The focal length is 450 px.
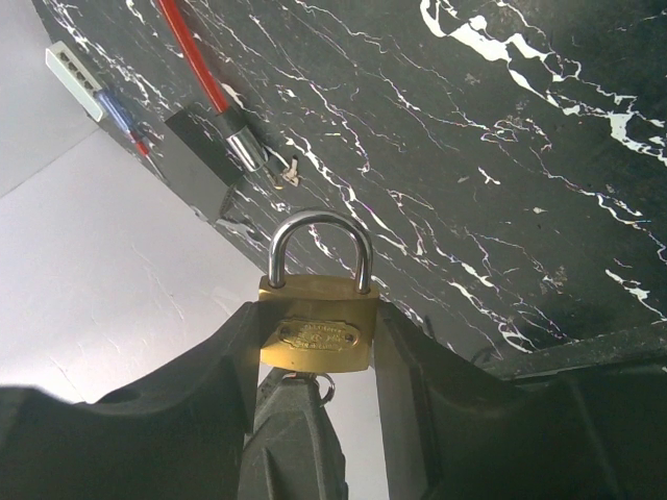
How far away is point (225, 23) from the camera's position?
337 millimetres

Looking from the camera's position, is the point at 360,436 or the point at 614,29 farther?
the point at 360,436

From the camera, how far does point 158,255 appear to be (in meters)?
0.78

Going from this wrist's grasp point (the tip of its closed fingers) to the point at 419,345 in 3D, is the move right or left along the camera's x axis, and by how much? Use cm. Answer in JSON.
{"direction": "right", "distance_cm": 2.9}

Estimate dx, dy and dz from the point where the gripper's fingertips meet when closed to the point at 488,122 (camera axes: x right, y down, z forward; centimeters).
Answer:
(9.4, -8.8, 9.7)

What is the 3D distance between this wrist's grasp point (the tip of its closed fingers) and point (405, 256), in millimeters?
269

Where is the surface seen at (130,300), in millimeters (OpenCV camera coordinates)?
(-336, 84, 742)

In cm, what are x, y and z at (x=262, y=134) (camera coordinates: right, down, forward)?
(-6.6, -10.7, 42.0)

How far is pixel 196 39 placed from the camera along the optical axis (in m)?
0.38

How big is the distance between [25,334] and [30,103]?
35.9 cm

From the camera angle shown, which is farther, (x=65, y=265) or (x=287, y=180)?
(x=65, y=265)

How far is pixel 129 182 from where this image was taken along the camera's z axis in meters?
0.81

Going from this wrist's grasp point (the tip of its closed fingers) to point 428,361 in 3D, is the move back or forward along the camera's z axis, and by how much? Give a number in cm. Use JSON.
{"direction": "back", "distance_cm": 5.8}

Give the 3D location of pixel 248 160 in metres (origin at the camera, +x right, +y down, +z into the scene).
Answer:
(-0.080, -0.084, 0.428)

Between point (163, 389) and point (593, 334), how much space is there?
31.7 cm

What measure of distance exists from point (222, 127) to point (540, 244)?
0.29 meters

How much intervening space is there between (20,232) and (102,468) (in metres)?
0.87

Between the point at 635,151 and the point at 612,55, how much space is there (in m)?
0.05

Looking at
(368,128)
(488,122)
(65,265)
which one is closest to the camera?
(488,122)

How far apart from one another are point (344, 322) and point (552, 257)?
201 mm

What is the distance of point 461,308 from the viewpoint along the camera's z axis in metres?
0.41

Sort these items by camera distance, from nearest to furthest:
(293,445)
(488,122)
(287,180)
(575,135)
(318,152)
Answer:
(293,445) → (575,135) → (488,122) → (318,152) → (287,180)

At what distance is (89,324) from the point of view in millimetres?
718

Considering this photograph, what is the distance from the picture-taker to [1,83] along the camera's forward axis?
2.037 ft

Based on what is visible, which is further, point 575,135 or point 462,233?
point 462,233

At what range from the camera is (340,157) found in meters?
0.36

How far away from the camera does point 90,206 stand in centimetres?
78.2
